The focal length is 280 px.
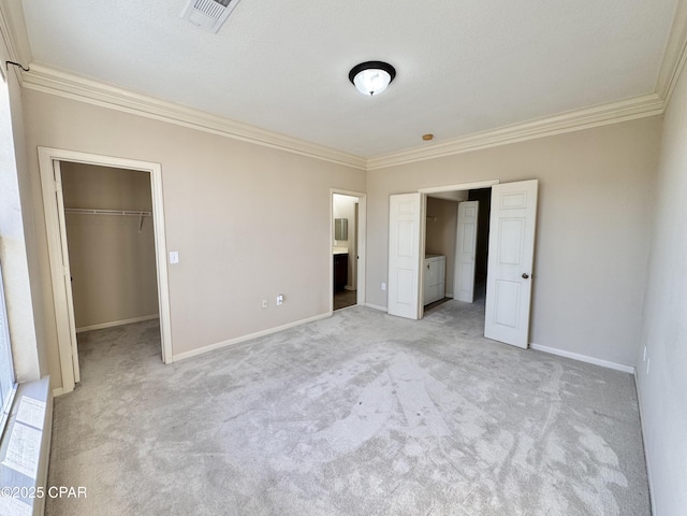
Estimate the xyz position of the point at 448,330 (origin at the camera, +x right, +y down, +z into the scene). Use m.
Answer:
(1.50, 1.04, 4.05)

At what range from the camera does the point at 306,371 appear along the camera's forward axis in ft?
9.48

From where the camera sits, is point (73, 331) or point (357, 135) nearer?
point (73, 331)

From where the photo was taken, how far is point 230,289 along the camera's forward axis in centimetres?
349

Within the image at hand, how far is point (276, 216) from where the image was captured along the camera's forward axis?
12.7 ft

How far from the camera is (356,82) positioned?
2271 millimetres

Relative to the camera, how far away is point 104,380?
268cm

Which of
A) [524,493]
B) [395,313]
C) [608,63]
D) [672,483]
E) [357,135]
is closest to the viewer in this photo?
[672,483]

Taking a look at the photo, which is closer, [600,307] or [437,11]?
[437,11]

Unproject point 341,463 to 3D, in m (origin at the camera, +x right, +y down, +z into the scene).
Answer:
(-0.01, 1.27, 1.75)

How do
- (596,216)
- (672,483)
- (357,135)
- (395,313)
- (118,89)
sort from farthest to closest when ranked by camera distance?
(395,313) → (357,135) → (596,216) → (118,89) → (672,483)

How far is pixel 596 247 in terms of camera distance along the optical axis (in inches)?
118

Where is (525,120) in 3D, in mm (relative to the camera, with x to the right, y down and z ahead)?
(2065, -1554, 3217)

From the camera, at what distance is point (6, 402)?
173 cm

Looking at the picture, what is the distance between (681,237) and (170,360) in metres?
4.17

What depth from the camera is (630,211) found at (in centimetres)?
281

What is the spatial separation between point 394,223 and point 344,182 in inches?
42.6

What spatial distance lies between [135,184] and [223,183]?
1.97m

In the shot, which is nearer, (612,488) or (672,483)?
(672,483)

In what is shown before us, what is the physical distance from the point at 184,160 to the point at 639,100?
14.8 ft

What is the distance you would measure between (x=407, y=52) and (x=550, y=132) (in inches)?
87.8

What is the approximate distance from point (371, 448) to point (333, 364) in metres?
1.19

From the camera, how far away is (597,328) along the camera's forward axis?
9.97ft
